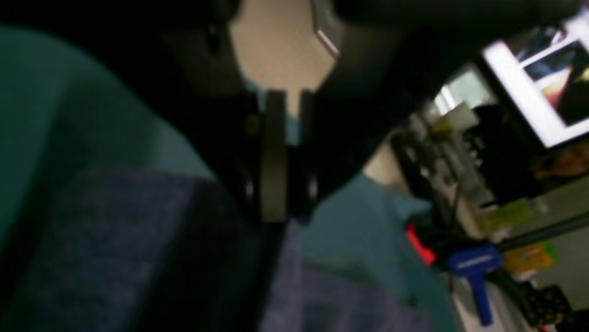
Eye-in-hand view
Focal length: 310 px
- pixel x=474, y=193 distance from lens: 1.095 meters
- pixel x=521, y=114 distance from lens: 0.458 meters
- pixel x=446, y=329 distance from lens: 0.405 meters
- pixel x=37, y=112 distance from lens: 0.143 meters
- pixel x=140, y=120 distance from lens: 0.183 meters
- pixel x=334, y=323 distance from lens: 0.232 meters
